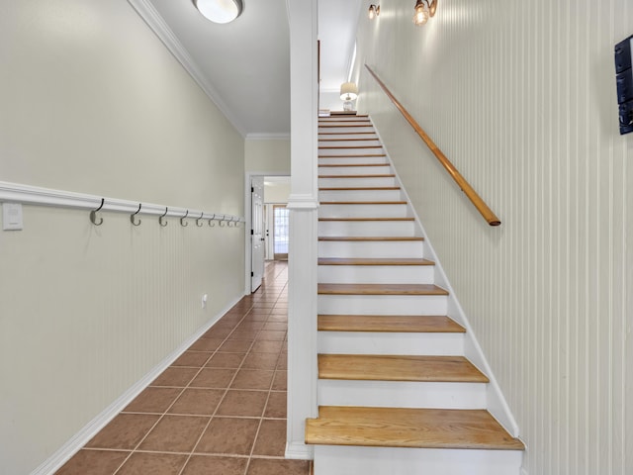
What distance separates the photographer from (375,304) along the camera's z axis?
1.88 meters

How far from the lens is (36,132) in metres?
1.27

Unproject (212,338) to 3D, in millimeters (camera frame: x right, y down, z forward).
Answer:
(-1058, 1028, 2953)

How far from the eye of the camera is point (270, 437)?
156 cm

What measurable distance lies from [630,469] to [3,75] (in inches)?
96.6

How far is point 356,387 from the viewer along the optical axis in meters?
1.47

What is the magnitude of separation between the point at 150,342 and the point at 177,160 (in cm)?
152

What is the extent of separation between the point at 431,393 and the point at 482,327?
419 mm

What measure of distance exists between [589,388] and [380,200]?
2.14 m

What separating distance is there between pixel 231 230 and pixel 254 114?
1628 millimetres

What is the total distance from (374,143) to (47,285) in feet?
11.4

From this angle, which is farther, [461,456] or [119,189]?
[119,189]

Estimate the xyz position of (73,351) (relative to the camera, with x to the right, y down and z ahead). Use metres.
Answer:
(-1.21, 0.57, 1.46)

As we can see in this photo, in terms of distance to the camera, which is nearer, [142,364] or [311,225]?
[311,225]

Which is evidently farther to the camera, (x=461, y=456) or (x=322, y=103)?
(x=322, y=103)

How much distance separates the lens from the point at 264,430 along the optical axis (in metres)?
1.61

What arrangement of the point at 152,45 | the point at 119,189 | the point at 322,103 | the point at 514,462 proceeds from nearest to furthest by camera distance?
the point at 514,462 → the point at 119,189 → the point at 152,45 → the point at 322,103

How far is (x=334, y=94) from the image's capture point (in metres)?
7.73

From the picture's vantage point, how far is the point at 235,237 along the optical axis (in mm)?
4379

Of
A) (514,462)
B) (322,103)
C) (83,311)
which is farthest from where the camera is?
(322,103)

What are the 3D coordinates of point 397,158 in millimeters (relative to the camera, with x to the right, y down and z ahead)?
(832, -811, 3004)

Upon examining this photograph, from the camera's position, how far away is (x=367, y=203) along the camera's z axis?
264cm

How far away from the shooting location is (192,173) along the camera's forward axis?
9.52ft
